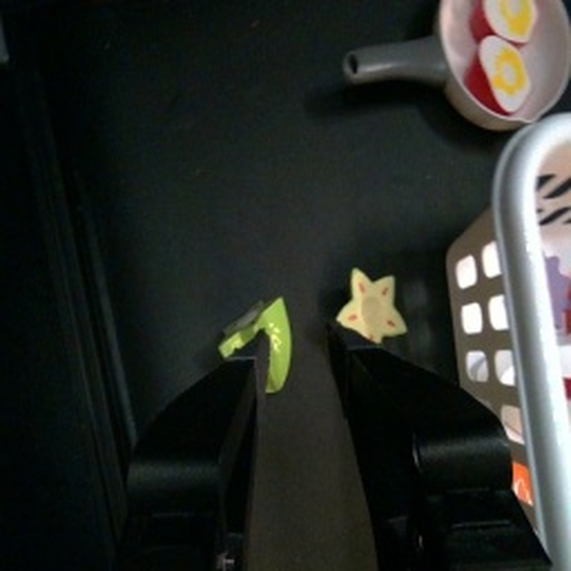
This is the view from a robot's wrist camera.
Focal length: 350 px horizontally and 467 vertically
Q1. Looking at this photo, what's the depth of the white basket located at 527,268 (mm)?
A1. 161 mm.

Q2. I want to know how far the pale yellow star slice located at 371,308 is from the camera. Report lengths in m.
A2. 0.231 m.

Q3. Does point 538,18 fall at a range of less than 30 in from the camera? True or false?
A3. True.

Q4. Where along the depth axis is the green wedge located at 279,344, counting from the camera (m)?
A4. 0.226 m.

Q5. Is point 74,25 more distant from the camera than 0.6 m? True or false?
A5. False.

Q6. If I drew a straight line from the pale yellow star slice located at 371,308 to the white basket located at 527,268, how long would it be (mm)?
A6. 91 mm.

